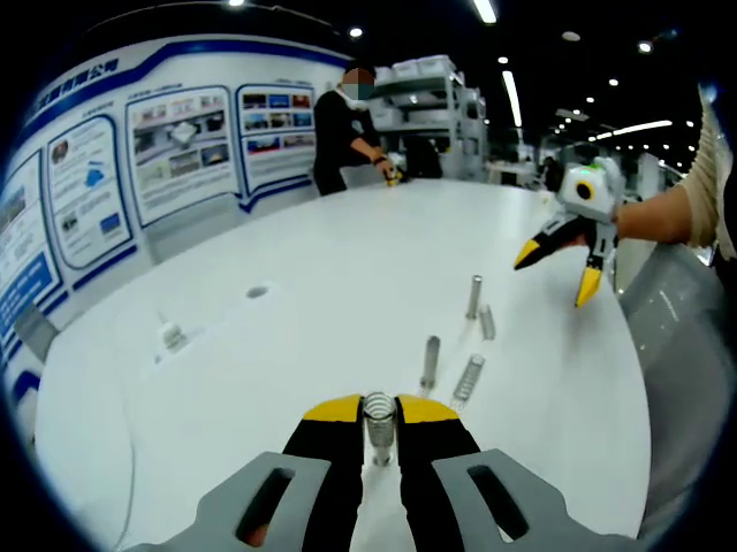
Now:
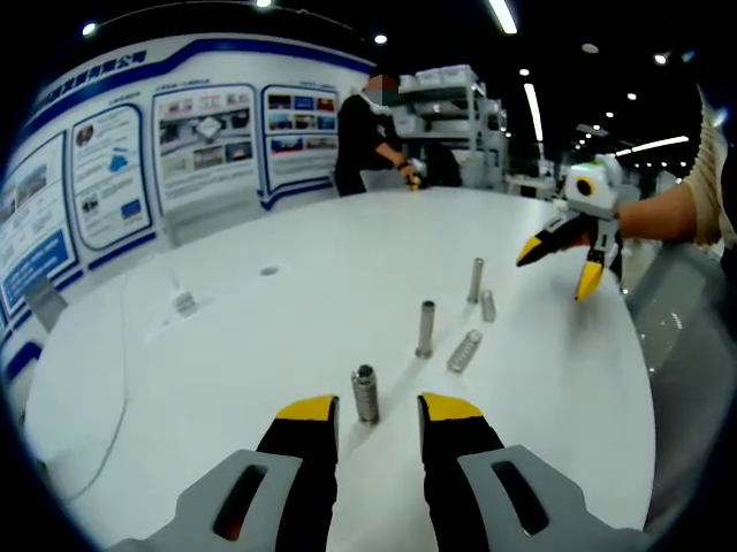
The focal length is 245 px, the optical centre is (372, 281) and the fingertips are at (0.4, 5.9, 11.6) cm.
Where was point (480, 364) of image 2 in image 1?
[484, 388]
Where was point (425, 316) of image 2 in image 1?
[430, 352]
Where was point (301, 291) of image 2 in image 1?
[293, 316]
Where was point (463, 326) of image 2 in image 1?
[465, 348]
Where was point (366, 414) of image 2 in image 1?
[379, 458]
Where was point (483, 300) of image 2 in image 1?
[481, 316]
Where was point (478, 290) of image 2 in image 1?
[476, 307]
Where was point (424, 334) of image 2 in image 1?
[429, 366]
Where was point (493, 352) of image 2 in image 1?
[496, 372]
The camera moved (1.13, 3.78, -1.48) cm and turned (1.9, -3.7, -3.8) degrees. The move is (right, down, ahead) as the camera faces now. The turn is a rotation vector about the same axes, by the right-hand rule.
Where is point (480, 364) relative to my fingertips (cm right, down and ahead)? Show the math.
In image 1: (484, 388)
Lens distortion: too large to triangulate
Estimated depth ≈ 20.7 cm
Right of the camera ≈ 10.2 cm
Down from the camera ≈ 7.9 cm
Offset = (right, down, depth) - fingertips = (10.2, 7.9, 20.7) - (0.4, 5.9, 11.6) = (9.8, 2.0, 9.1) cm
Between the fingers? no
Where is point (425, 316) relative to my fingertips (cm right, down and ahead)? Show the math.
In image 1: (430, 352)
Lens distortion: small
Without the rotation = (430, 352) rotated by (-1.9, 3.7, 3.8) degrees = (442, 367)
Shift in y = 367 - 316 = 51 px
Pixels from centre = 367 - 281 = 86 px
Depth = (focal length * move down - pixels from centre * move ahead) / shift = (245 * 3.78 - 86 * (-1.48)) / 51 = (926.1 - (-127.28)) / 51 = 1053.38 / 51 = 20.7 cm
Right of the camera ≈ 4.6 cm
Down from the camera ≈ 3.1 cm
Offset = (right, down, depth) - fingertips = (4.6, 3.1, 20.7) - (0.4, 5.9, 11.6) = (4.2, -2.8, 9.1) cm
Between the fingers? no
